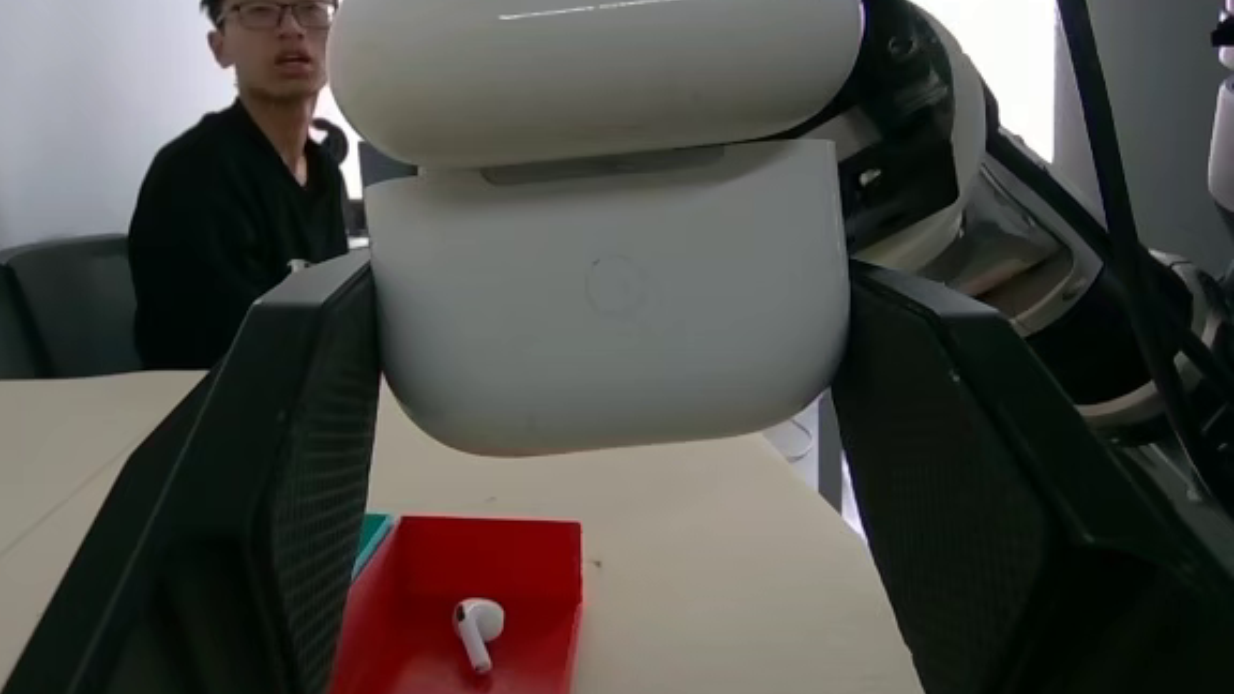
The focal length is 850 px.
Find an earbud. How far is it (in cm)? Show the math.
Pixel: (478, 620)
Edge pixels: (479, 600), (479, 673)
Size in pixels = 673 - 600 = 73 px
Actual size: about 2.7 cm
Distance = focal length * actual size / size in pixels = 850 * 2.7 / 73 = 31.4 cm
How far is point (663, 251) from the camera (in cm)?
8.5
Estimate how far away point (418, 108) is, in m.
0.078
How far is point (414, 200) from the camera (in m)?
0.089
